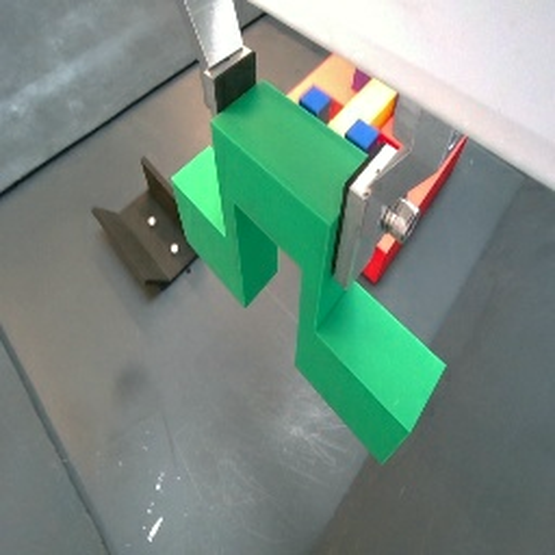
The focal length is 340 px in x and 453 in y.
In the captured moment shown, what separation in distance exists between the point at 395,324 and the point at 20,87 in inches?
23.17

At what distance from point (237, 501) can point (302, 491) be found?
65 millimetres

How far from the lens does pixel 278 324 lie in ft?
1.346

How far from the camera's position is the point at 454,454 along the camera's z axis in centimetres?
28.5

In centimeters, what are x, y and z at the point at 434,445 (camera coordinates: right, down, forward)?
(14.7, 11.4, 30.2)

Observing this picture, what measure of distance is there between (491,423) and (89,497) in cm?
37.5

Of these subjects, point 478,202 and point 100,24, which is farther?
point 100,24

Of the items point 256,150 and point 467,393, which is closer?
point 256,150

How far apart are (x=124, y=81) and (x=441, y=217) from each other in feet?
1.742

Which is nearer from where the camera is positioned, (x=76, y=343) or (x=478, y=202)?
(x=76, y=343)

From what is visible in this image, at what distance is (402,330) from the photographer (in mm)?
156

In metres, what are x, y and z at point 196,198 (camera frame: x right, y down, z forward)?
(-0.043, -0.034, 0.196)

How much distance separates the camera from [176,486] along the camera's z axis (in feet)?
1.098

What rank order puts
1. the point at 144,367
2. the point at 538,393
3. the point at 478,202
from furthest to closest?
the point at 478,202, the point at 144,367, the point at 538,393

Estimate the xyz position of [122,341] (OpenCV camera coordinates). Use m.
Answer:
(-0.176, 0.057, 0.399)

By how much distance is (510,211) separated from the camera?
473 mm

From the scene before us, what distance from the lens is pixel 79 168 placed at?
20.36 inches

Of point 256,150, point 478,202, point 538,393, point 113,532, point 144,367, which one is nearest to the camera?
point 256,150

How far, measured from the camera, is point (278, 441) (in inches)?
13.93

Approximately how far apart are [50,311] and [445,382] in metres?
0.457

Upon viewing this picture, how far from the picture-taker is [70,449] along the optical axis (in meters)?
0.348

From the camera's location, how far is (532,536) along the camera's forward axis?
0.218 m

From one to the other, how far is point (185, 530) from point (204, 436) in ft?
0.218
